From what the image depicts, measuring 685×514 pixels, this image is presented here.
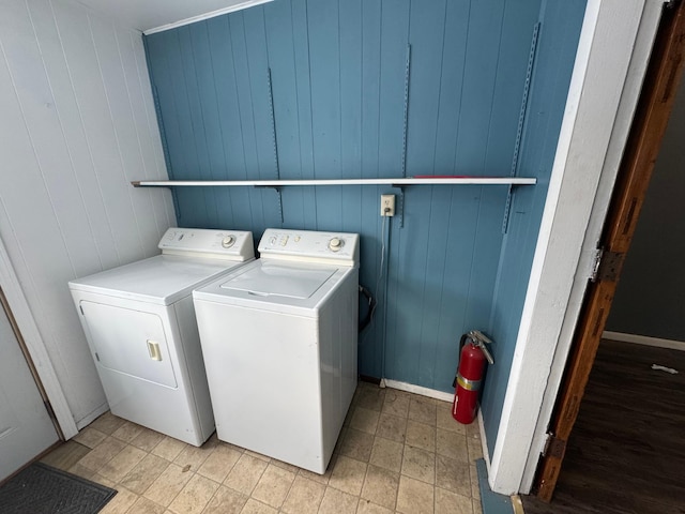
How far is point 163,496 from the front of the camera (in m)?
1.29

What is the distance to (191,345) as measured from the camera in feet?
4.51

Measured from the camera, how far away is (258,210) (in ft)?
6.22

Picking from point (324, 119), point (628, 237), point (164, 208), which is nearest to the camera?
point (628, 237)

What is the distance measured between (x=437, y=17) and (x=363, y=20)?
1.20 ft

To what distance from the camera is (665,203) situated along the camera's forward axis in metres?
2.14

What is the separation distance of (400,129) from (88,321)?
6.64 ft

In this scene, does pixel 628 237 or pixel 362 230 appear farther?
pixel 362 230

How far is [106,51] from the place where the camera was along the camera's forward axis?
1647 millimetres

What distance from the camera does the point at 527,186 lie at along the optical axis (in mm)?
1208

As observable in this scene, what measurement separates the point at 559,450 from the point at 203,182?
224 centimetres

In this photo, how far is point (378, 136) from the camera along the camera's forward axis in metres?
1.54

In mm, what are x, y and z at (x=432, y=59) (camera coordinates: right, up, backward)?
(454, 990, -1361)

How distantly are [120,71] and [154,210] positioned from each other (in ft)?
2.88

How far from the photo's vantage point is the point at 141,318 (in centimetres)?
132

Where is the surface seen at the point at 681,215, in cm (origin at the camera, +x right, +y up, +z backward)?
(264, 32, -212)

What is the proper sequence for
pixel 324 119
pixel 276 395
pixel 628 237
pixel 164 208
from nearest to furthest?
1. pixel 628 237
2. pixel 276 395
3. pixel 324 119
4. pixel 164 208

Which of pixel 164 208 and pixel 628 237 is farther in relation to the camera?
pixel 164 208

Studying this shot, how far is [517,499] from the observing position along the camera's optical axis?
1.23m

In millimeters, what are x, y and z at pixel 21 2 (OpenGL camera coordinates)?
(-1536, 1218, -1301)

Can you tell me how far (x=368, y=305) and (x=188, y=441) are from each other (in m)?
1.29

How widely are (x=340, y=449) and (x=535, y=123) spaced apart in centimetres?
187
